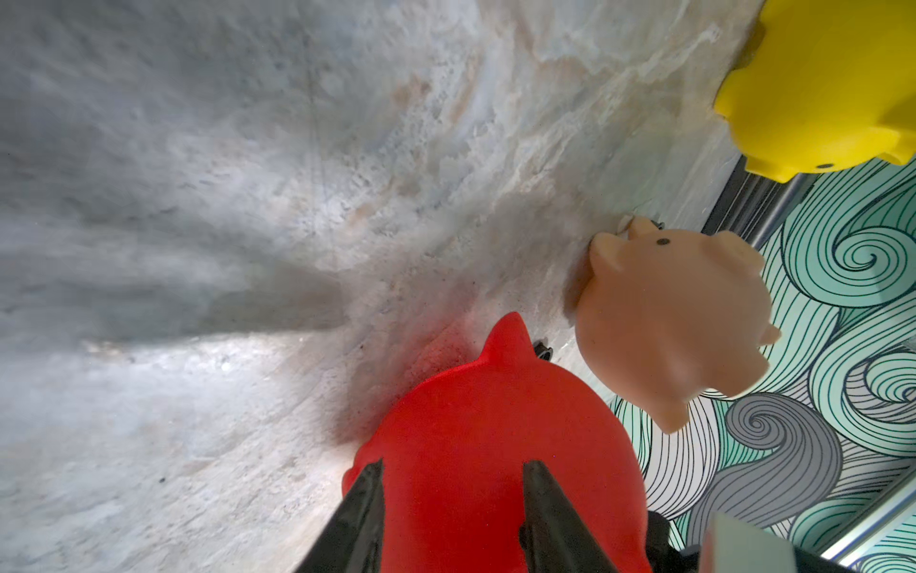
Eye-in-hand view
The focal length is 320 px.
Moving forward 5 cm along where it's aimed, does the hand stay short of the peach-pink piggy bank at (x=669, y=318)?
1) Yes
2) No
=> 1
For the next grasp on the red piggy bank at (x=494, y=447), shift left or shift right?
1) left
2) right
=> 2
How far ahead of your fingertips is the red piggy bank at (x=494, y=447), counting only the way the gripper faces?
=> 1.3 cm
Check whether the end effector's approach axis comes within 5.1 cm of the peach-pink piggy bank at (x=669, y=318).
1) Yes
2) No
=> 2
